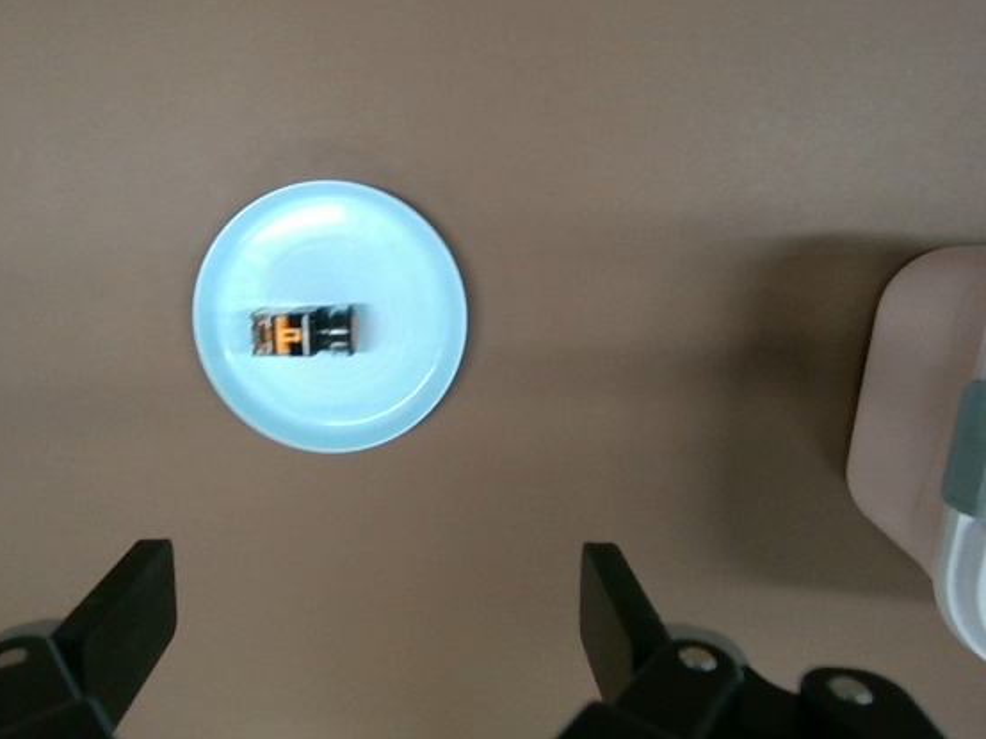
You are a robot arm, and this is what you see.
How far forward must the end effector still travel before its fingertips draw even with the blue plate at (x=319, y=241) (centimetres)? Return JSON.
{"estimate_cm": 31}
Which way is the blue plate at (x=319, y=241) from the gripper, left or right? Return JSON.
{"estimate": "left"}
